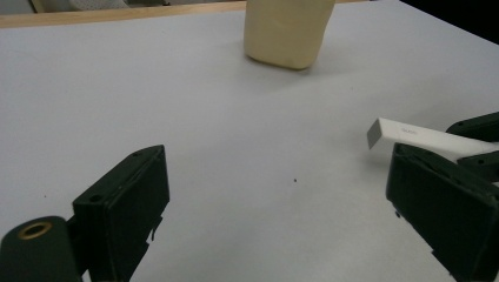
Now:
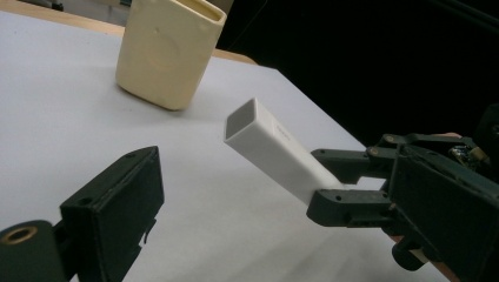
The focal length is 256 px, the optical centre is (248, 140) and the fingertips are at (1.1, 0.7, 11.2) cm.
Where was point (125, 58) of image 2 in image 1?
[250, 28]
